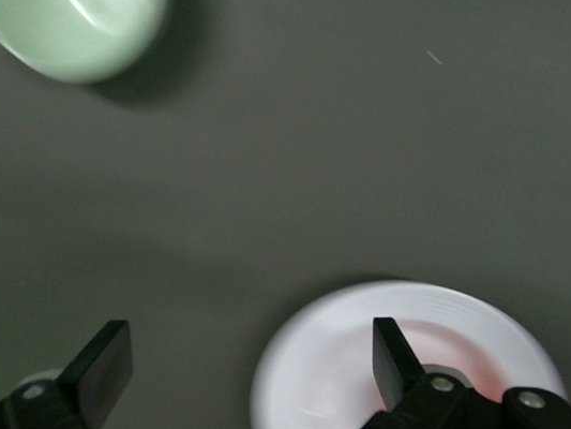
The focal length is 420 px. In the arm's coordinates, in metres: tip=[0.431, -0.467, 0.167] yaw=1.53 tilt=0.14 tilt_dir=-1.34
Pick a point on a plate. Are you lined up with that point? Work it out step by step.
Plate: pixel (315, 393)
Going straight down, the gripper lands at: (296, 239)
Gap right in the picture ≈ 0.017 m
Gap up in the picture ≈ -0.117 m
Picture right, in the arm's axes = (cos(yaw), sin(yaw)) = (cos(1.53), sin(1.53)) = (0.041, 0.999)
Picture up, in the arm's axes = (-sin(yaw), cos(yaw)) = (-0.999, 0.041)
Move = gap right · picture right + gap up · picture up = 0.017 · (0.041, 0.999) + (-0.117) · (-0.999, 0.041) = (0.118, 0.012) m
Target = tip + move = (0.431, -0.467) + (0.118, 0.012) = (0.549, -0.455) m
Distance to move = √(0.118² + 0.012²) = 0.119 m
Lined up (within 0.02 m)? 0.119 ≥ 0.02, so no
